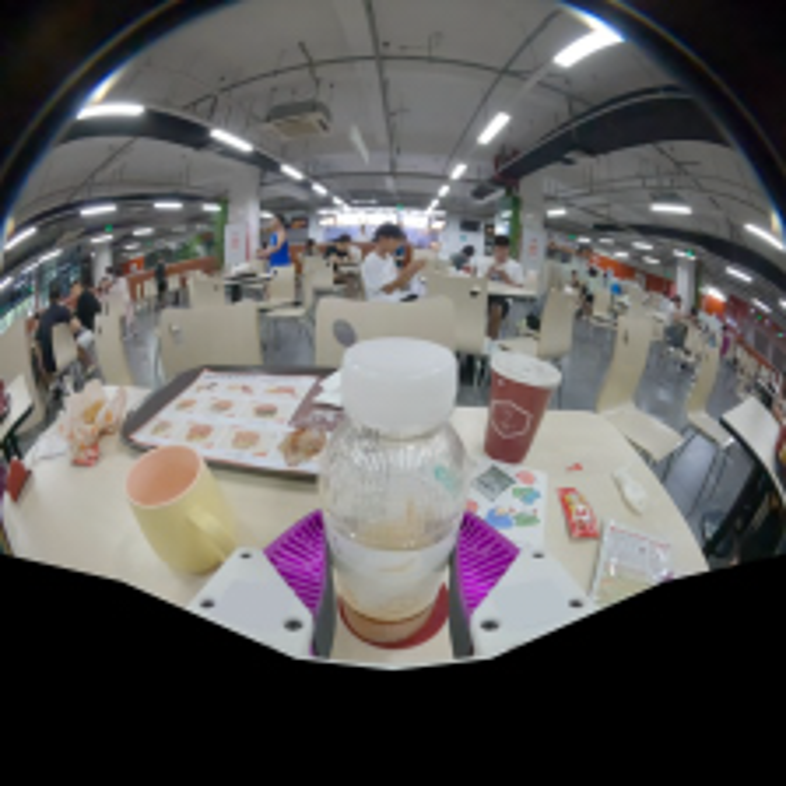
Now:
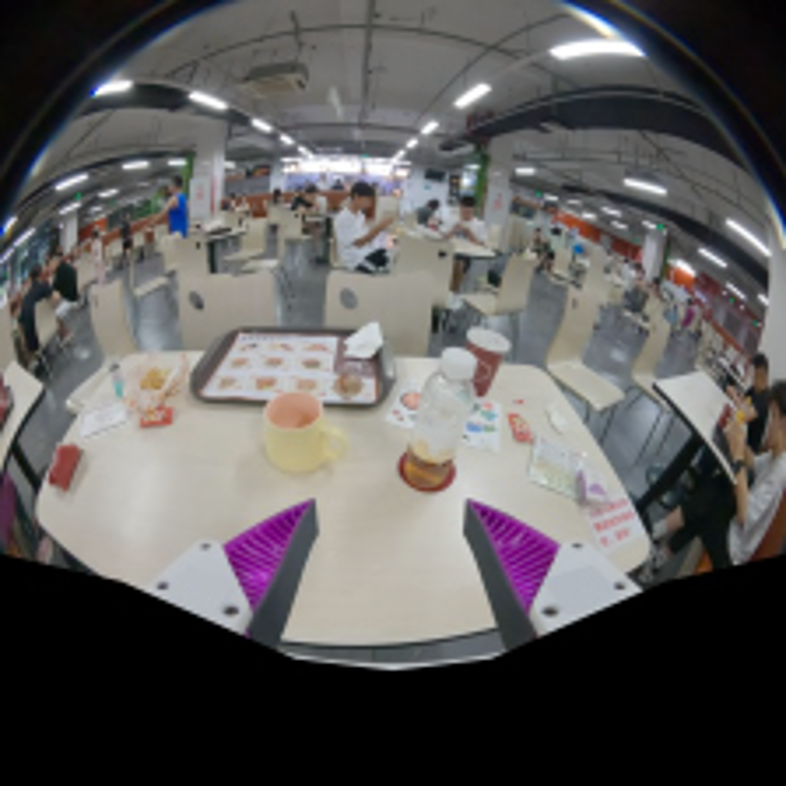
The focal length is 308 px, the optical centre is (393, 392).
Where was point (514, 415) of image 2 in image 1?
[567, 492]
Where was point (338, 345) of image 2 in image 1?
[311, 388]
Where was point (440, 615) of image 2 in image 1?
out of view
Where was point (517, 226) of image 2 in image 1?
[554, 271]
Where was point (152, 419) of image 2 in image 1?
[81, 457]
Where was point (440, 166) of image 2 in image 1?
[474, 215]
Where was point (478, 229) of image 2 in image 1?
[514, 272]
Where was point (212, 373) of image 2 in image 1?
[154, 414]
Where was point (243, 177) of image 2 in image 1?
[281, 228]
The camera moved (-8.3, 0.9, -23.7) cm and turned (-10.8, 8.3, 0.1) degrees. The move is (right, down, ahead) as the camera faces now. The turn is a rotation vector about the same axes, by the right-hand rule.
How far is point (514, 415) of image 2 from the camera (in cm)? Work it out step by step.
Match in image 1: (567, 492)
Lens distortion: too large to triangulate
Depth ≈ 59.9 cm
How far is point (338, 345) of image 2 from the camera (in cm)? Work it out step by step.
Match in image 1: (311, 388)
Lens distortion: small
Corrected for the turn = (311, 388) rotated by (10.8, -8.3, -0.1) degrees = (258, 327)
Shift in x = 258 - 338 = -80 px
Pixels from centre = 258 - 393 = -135 px
Depth = (focal length · move right - pixels from centre · move ahead) / shift = (308 · (-8.3) - (-135) · (-23.7)) / (-80) = (-2556.4 - 3199.5) / (-80) = -5755.9 / (-80) = 71.9 cm
